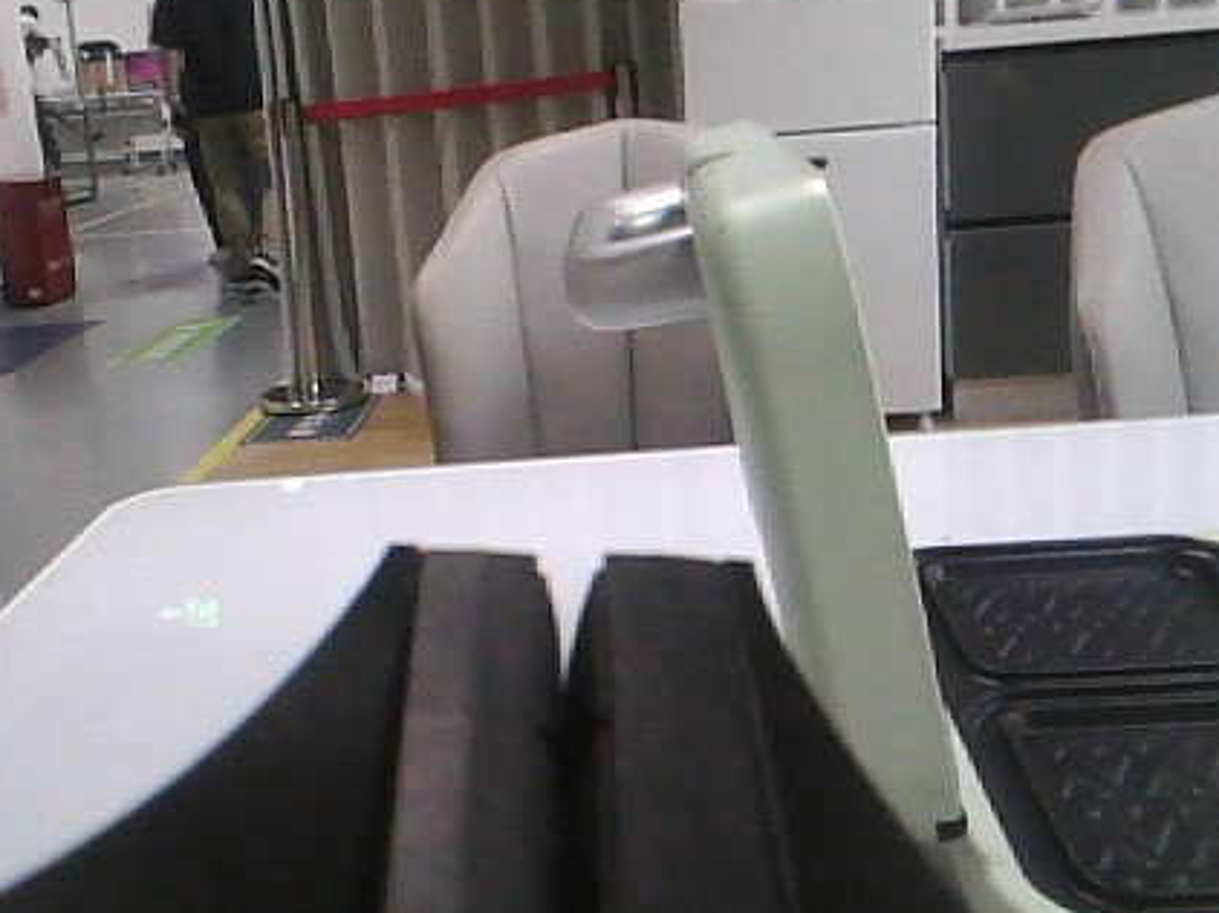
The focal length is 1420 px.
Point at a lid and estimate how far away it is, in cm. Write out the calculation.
Position in the image: (772, 252)
Opposite edges: (753, 501), (891, 470)
Apparent size = √((891 - 753)² + (501 - 470)²) = 141 px
True size ≈ 3.5 cm
Distance = focal length × true size / apparent size = 1420 × 3.5 / 141 = 35.2 cm
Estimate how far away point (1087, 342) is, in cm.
126.1
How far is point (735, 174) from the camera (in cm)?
35.6
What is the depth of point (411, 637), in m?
0.101
